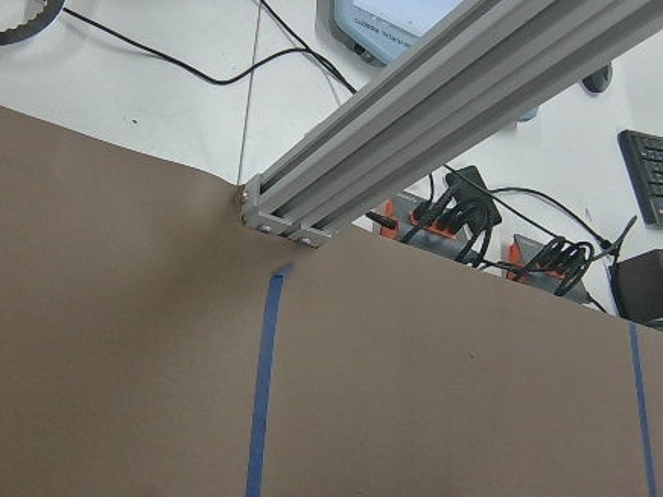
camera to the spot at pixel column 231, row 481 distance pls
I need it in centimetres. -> 43 cm.
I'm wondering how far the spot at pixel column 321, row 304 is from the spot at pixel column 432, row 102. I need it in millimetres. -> 197 mm
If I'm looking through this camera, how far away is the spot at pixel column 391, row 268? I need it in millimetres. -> The spot at pixel column 391, row 268 sits about 556 mm away.
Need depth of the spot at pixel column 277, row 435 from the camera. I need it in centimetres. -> I'd estimate 46 cm.
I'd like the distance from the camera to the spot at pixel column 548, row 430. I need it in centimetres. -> Depth: 59 cm.
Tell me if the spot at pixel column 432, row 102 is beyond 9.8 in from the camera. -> Yep.
